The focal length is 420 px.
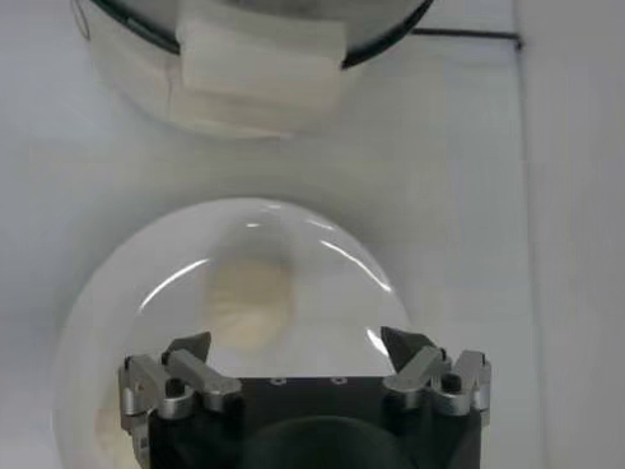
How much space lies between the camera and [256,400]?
0.489 feet

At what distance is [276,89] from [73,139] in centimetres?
24.1

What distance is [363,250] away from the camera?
39.9 cm

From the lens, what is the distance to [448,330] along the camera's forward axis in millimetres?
441

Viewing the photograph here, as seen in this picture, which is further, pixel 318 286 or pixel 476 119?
pixel 476 119

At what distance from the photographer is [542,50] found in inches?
18.87

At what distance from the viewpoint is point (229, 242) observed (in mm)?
372

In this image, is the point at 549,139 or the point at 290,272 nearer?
the point at 290,272

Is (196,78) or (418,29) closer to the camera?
(196,78)

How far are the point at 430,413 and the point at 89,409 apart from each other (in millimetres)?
290

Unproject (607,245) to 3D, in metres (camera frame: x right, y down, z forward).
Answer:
(0.272, 0.010, 0.407)

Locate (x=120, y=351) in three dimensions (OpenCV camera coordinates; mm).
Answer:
(-161, 97, 337)

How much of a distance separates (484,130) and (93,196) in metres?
0.41

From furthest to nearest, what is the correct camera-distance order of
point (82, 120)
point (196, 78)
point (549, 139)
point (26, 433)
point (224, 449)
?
point (549, 139) > point (82, 120) > point (26, 433) > point (196, 78) > point (224, 449)

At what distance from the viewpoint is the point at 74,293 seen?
1.111ft

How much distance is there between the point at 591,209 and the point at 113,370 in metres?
0.46

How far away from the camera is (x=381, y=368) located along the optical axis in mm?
407

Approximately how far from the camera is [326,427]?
0.439 feet

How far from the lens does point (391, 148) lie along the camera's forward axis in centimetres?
44.5

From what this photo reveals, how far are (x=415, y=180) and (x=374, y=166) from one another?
4.7 cm

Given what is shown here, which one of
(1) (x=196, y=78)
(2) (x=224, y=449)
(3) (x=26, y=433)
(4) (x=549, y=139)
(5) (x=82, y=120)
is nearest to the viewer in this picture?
(2) (x=224, y=449)

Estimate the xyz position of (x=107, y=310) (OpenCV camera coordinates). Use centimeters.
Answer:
(-16.8, 6.2, 33.0)

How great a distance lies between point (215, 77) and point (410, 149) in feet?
0.96
